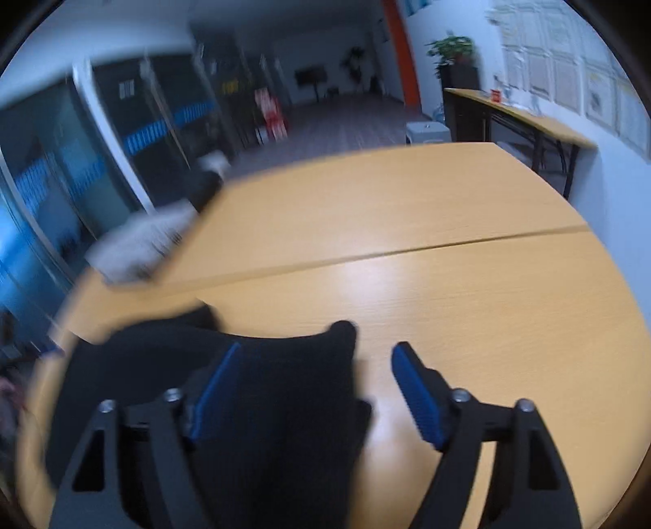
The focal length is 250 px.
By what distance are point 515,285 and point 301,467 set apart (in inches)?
11.14

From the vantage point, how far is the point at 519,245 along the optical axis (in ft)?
0.836

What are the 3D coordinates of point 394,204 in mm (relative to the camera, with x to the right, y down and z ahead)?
(131, -125, 391)

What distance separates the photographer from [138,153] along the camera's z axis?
1.823 meters

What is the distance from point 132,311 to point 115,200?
2.273m

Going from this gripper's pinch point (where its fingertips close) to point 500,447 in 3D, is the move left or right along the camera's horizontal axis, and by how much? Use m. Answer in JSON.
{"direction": "right", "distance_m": 0.063}

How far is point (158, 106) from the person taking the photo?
1.984 meters

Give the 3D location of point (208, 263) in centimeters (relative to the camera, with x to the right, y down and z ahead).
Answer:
(-19.3, -2.7, 42.0)

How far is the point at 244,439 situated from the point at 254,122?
5.060 m

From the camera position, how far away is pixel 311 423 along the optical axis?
0.173 metres

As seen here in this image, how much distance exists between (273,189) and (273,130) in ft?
14.917

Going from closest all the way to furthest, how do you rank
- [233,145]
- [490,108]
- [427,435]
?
1. [427,435]
2. [490,108]
3. [233,145]

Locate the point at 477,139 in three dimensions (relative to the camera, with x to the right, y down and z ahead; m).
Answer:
(1.596, -1.374, 1.808)

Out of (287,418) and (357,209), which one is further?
(357,209)

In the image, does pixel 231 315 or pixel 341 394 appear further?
pixel 231 315

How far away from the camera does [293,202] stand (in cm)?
48.8

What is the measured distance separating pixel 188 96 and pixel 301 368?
3924 mm

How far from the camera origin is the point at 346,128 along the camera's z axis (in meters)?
3.640

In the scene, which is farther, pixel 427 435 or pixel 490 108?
pixel 490 108

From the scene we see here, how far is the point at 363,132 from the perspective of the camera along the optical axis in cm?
328.3

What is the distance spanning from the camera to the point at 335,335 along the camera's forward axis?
225 mm

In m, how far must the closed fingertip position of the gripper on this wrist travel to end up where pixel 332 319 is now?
0.137

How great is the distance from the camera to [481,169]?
16.17 inches

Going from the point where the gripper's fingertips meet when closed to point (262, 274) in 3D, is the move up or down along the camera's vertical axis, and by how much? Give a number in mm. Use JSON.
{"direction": "up", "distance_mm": 44}

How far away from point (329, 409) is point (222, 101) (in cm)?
454.6

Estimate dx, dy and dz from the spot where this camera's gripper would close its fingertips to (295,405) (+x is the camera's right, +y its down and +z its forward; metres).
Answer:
(-0.018, 0.067, 0.057)

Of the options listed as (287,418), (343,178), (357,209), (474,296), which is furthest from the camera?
(343,178)
